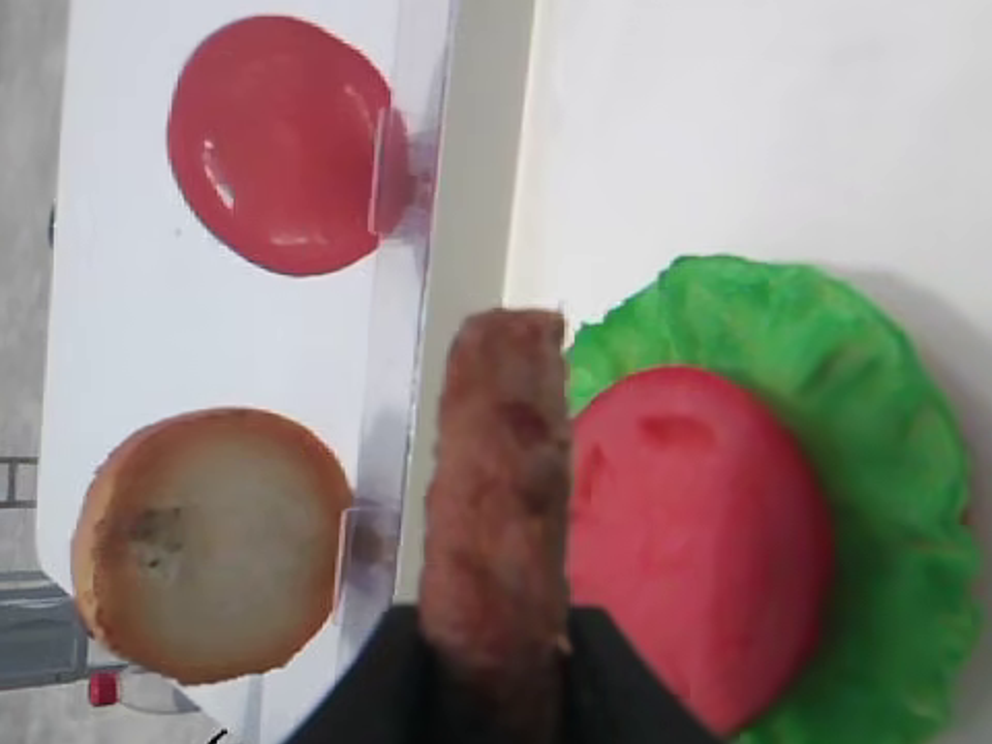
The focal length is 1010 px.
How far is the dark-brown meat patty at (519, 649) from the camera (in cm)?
10.6
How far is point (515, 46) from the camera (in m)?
0.300
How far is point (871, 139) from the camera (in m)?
0.219
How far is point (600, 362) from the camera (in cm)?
24.8
